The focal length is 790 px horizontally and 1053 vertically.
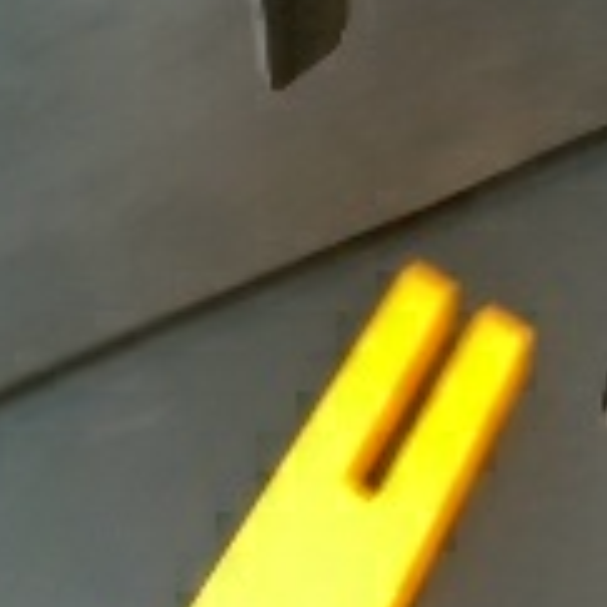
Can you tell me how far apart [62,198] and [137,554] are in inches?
4.16

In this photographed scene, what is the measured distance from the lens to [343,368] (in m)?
0.307

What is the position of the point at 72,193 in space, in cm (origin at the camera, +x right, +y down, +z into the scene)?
(-8.6, -3.1, 31.0)

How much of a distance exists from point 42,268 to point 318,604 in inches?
5.81

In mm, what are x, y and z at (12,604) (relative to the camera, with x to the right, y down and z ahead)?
(-96, 76, 272)

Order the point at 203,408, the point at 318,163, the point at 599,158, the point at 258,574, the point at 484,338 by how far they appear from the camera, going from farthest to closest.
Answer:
the point at 599,158 → the point at 318,163 → the point at 203,408 → the point at 484,338 → the point at 258,574

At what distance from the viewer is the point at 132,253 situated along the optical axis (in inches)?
12.44

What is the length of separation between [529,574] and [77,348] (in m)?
0.181

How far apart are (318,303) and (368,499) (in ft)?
0.285

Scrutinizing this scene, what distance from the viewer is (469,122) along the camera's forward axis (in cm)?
33.8

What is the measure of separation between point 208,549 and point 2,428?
0.302 ft

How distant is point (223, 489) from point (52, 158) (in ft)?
0.371

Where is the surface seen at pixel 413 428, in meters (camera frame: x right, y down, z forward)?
(0.041, 0.035, 0.288)

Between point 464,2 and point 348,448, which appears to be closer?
point 348,448

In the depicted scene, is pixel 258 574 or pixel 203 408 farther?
pixel 203 408

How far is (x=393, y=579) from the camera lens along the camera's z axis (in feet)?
0.782

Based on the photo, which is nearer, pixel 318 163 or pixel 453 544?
pixel 453 544

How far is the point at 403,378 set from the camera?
0.281 metres

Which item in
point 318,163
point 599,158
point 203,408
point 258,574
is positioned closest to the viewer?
point 258,574

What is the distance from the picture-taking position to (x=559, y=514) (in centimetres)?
26.4

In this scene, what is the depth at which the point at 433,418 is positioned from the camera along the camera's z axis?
0.876ft

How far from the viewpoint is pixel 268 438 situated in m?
0.294

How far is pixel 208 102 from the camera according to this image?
318 mm
